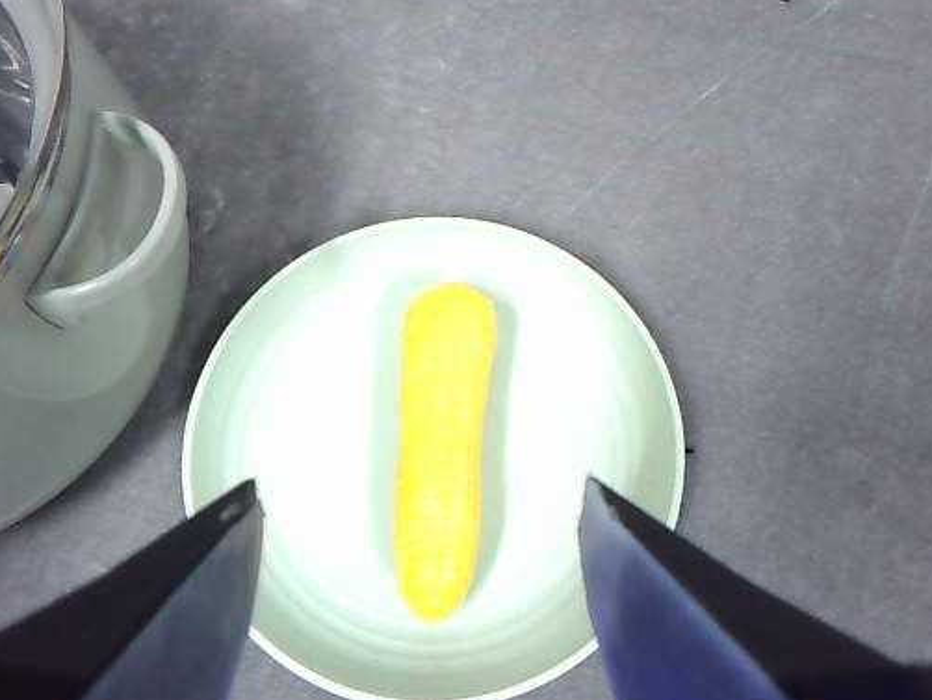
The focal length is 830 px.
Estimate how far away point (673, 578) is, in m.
0.097
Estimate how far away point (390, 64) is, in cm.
43.2
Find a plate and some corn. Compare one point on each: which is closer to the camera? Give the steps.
Plate: pixel (260, 400), depth ≈ 36.2 cm
Corn: pixel (442, 452), depth ≈ 31.7 cm
Compare the depths: 31.7 < 36.2
Closer to the camera: corn
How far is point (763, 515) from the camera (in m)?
0.338
